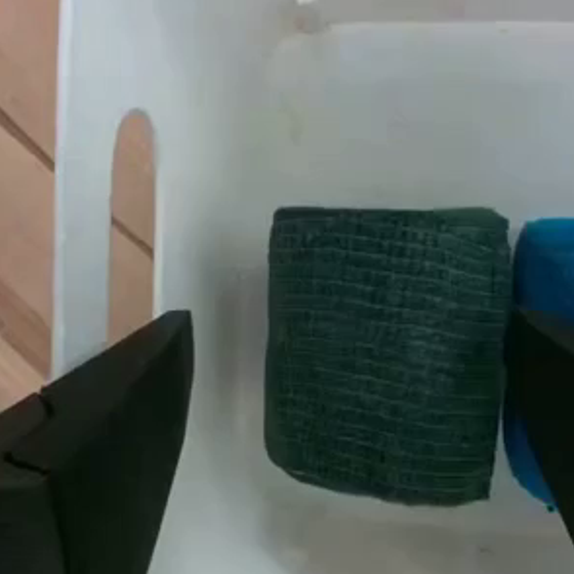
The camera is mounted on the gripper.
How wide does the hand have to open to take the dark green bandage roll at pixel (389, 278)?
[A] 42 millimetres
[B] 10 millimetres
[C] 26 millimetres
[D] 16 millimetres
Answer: [A] 42 millimetres
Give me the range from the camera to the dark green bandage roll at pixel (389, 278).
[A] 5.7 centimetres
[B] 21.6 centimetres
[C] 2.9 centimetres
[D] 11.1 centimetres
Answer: [D] 11.1 centimetres
